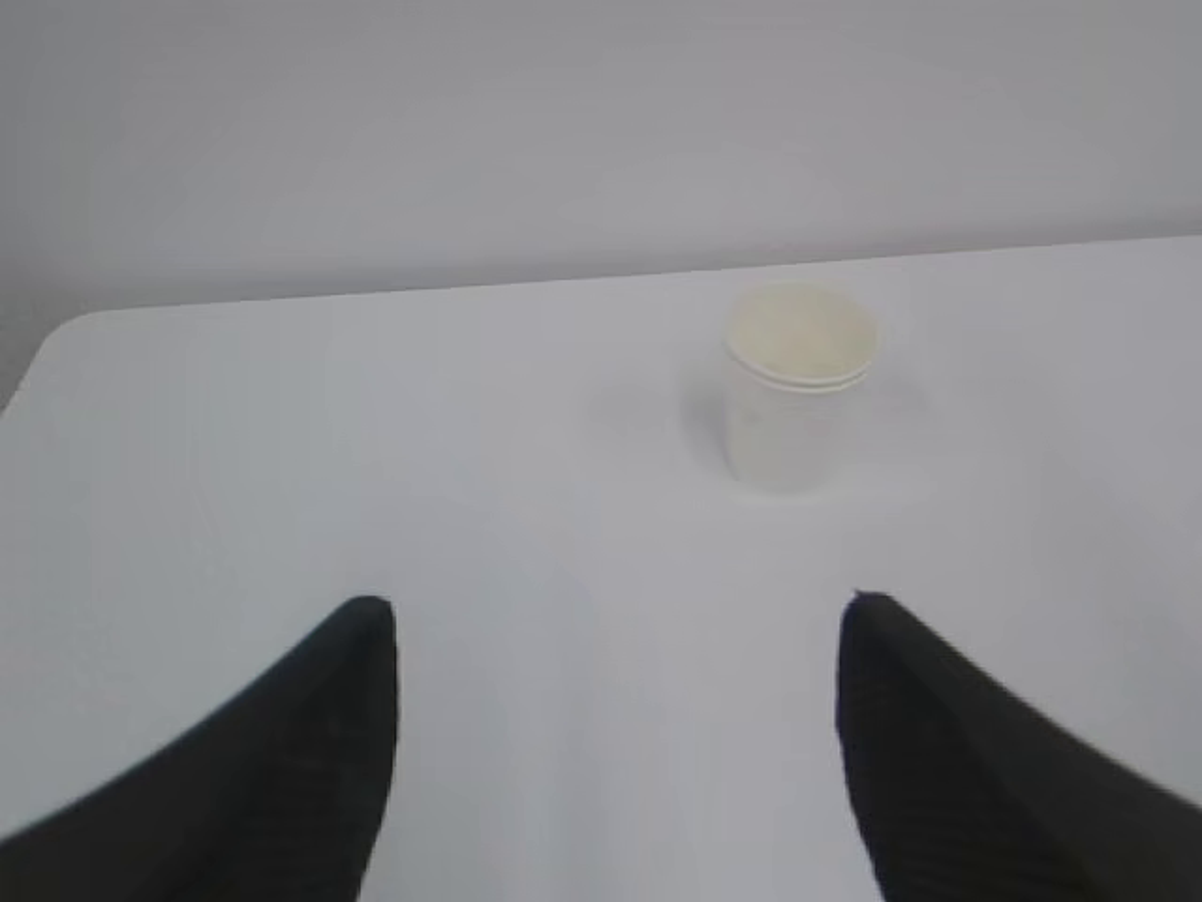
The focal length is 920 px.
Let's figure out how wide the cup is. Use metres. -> 0.057 metres
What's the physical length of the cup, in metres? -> 0.099 metres
